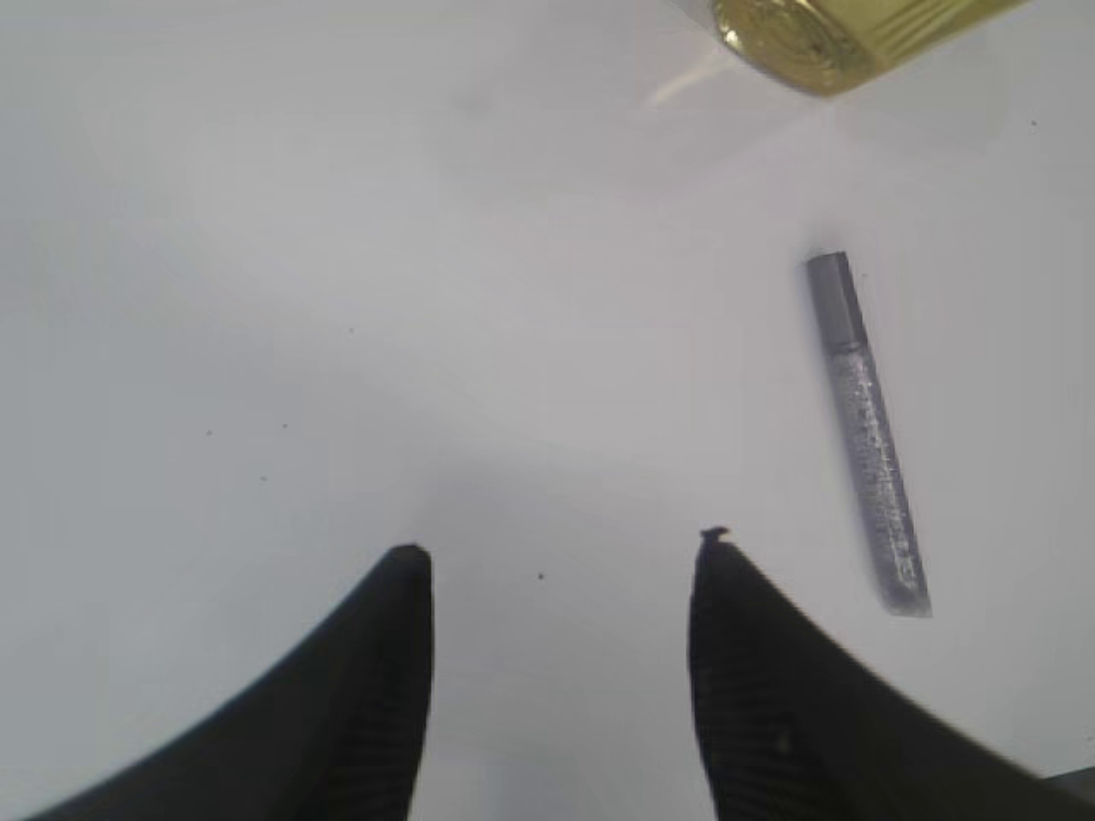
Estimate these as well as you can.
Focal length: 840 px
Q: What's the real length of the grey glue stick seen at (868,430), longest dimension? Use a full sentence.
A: The length of the grey glue stick seen at (868,430) is about 12.6 cm.
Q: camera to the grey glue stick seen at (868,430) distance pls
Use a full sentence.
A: The grey glue stick seen at (868,430) is at a depth of 28.1 cm.
